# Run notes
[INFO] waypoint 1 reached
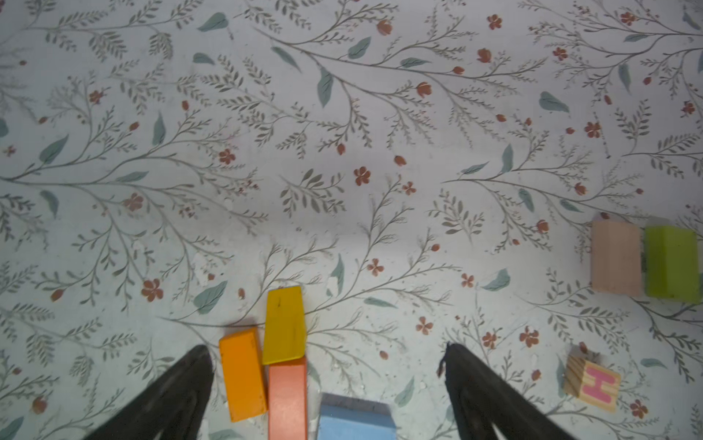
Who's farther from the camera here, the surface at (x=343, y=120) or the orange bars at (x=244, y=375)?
The surface at (x=343, y=120).
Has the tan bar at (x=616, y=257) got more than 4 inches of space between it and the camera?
Yes.
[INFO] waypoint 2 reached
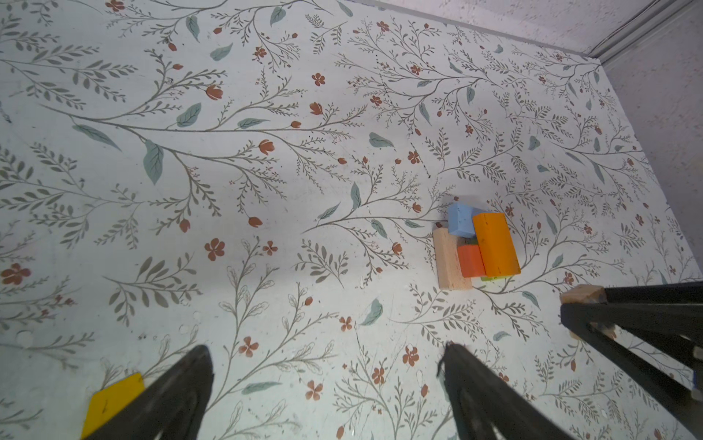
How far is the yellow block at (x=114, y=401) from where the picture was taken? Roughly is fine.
About 6 inches.
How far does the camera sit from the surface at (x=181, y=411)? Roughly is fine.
About 3 inches.
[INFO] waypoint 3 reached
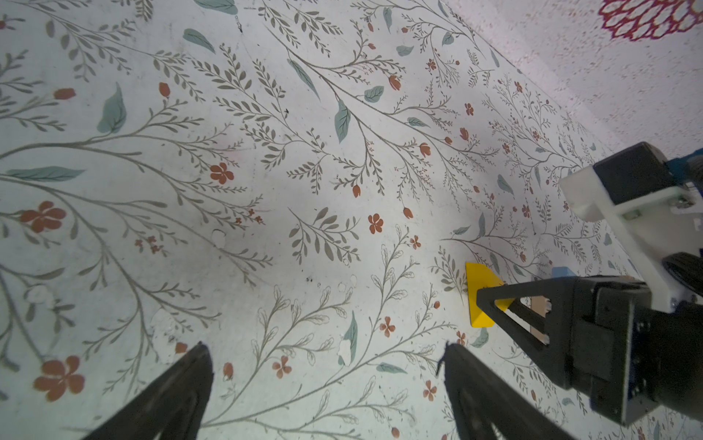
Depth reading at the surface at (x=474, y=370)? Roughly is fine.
About 3 inches.
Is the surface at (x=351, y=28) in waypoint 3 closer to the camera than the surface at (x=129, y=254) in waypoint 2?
No.
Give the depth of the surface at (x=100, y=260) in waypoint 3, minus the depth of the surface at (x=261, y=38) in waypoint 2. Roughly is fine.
-6 inches.
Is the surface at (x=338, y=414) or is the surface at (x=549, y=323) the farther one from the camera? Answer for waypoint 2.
The surface at (x=549, y=323).
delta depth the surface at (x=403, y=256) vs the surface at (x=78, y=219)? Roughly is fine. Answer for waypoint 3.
About 3 inches.
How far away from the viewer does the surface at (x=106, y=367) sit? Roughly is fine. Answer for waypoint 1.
About 8 inches.
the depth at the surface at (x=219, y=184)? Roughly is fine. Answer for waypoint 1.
About 9 inches.
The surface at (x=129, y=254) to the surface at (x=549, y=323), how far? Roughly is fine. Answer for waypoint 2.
About 17 inches.
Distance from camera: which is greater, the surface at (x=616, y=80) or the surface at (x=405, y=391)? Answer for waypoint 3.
The surface at (x=616, y=80).
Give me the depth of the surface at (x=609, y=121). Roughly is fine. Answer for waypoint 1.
About 10 inches.
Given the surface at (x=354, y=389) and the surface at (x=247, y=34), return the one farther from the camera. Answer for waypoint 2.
The surface at (x=247, y=34).
